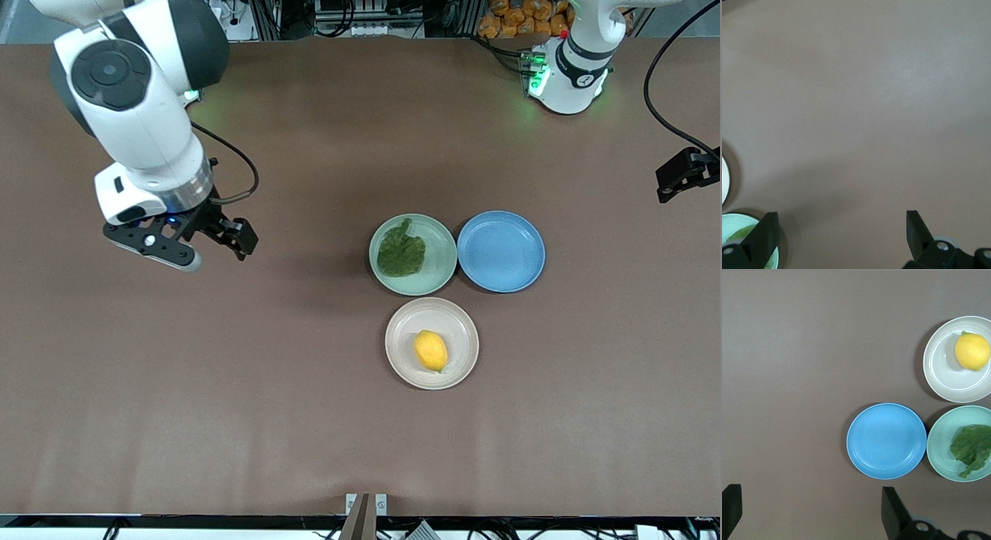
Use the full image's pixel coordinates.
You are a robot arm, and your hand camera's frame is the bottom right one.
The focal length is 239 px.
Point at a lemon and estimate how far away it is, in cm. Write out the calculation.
Location: (973, 351)
Endpoints: (968, 369), (977, 334)
Size in pixels = √((977 - 968)² + (369 - 334)²) = 36 px
True size ≈ 7.6 cm
Distance = focal length × true size / size in pixels = 239 × 7.6 / 36 = 50.5 cm
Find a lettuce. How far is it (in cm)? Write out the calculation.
Location: (974, 446)
Endpoints: (952, 441), (988, 457)
Size in pixels = √((988 - 952)² + (457 - 441)²) = 39 px
True size ≈ 9.6 cm
Distance = focal length × true size / size in pixels = 239 × 9.6 / 39 = 58.8 cm
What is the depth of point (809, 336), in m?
0.575
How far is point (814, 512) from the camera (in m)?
0.654
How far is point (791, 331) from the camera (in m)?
0.575
